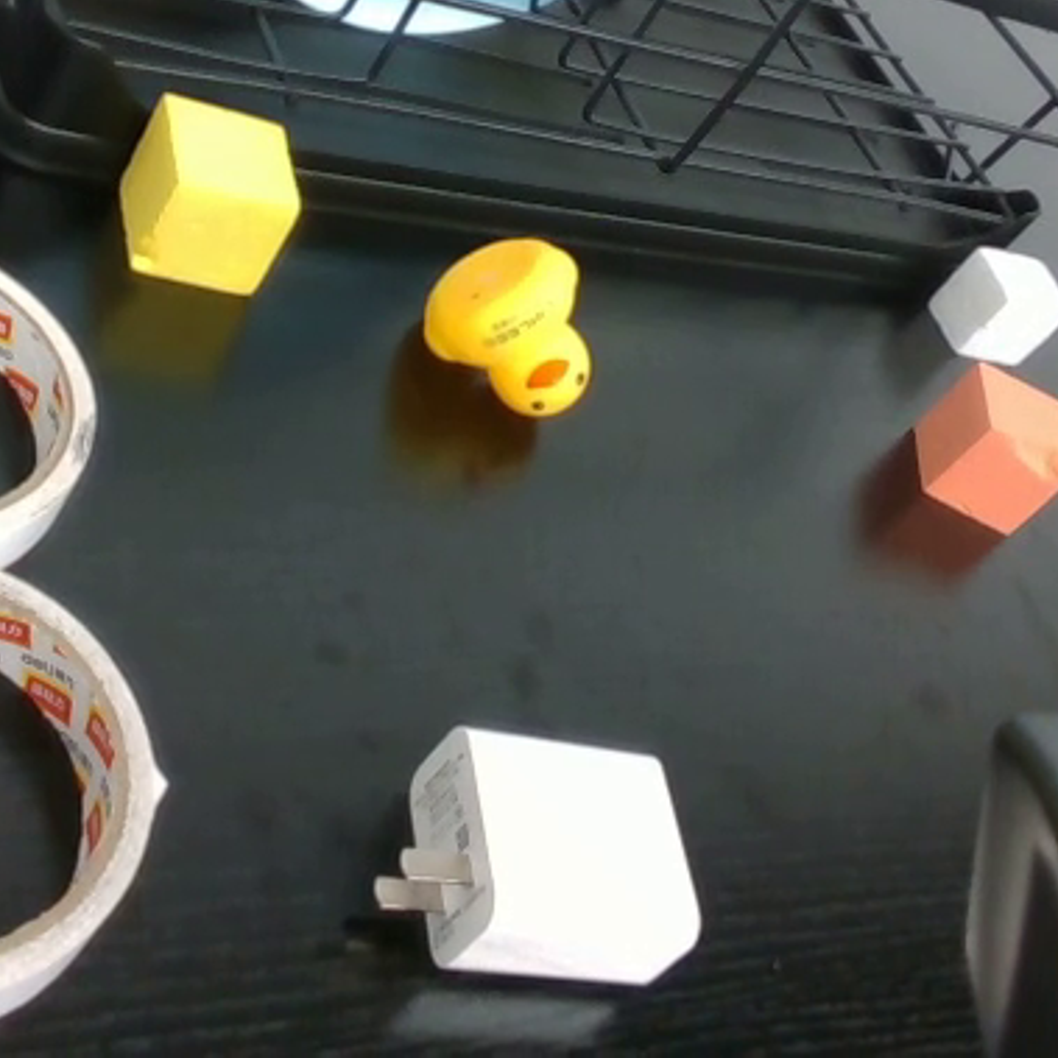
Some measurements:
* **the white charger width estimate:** 0.06 m.
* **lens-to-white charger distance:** 0.35 m.
